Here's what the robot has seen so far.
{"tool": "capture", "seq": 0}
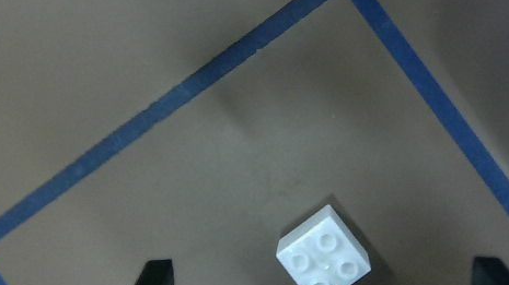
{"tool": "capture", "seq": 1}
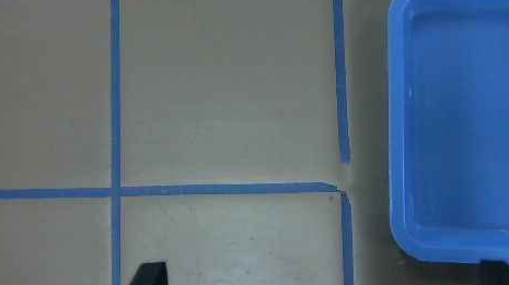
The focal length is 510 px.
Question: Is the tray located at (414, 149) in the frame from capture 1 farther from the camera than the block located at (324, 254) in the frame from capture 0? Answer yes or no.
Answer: yes

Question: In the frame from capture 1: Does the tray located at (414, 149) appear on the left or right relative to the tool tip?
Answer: right

